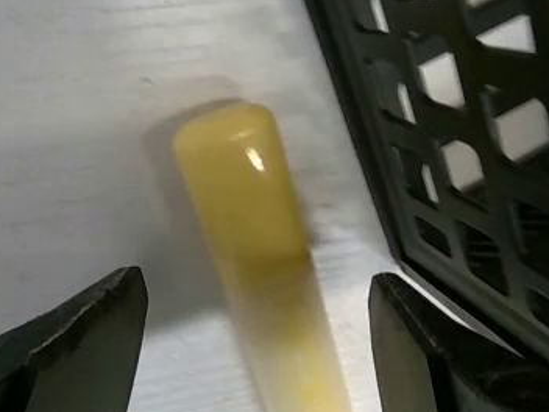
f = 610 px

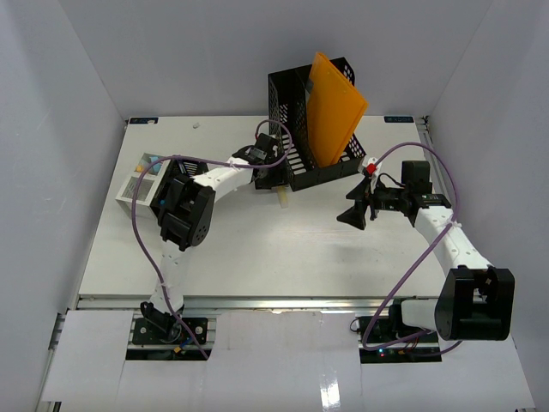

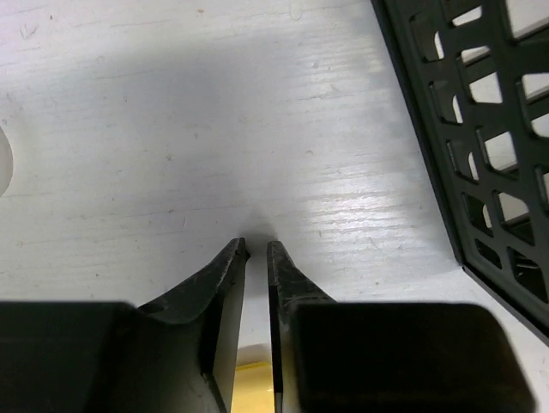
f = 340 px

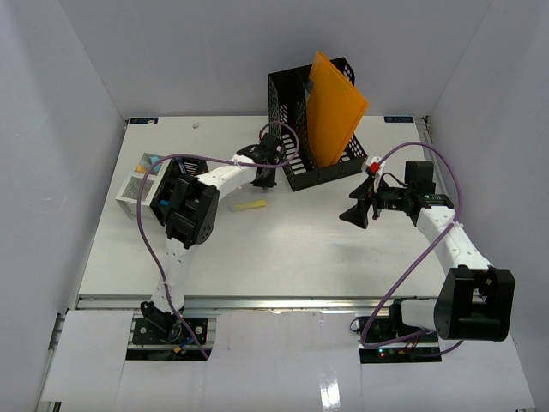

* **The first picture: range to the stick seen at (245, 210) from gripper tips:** 2.1 cm
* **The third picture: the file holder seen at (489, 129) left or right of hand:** right
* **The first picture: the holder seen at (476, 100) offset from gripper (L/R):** right: 3.8 cm
